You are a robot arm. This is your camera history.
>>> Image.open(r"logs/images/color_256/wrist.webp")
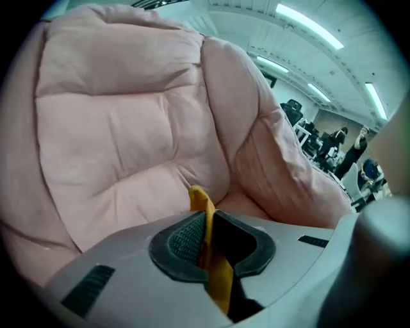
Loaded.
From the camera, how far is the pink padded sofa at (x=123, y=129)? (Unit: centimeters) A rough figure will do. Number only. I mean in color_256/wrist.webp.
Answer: 12
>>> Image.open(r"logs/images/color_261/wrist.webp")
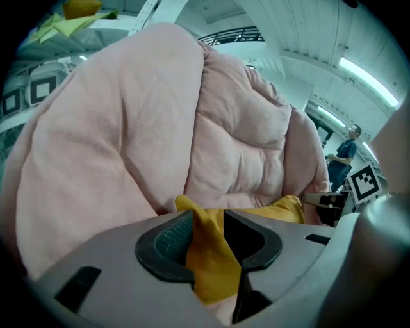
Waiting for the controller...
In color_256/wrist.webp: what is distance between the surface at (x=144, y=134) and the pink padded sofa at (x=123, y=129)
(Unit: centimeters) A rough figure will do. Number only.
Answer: 4
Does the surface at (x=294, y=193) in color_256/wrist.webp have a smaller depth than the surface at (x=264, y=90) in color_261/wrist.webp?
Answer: yep
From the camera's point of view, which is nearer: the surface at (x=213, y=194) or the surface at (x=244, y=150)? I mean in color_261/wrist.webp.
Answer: surface at (x=213, y=194)
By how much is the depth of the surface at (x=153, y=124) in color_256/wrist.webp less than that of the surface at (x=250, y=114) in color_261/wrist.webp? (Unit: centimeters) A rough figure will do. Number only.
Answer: 5
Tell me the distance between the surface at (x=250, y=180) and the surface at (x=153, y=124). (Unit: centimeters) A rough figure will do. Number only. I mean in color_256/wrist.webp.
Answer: 24
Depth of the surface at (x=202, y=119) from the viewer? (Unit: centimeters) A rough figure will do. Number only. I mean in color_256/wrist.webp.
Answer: 21
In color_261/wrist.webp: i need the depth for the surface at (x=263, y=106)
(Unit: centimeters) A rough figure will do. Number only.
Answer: 21
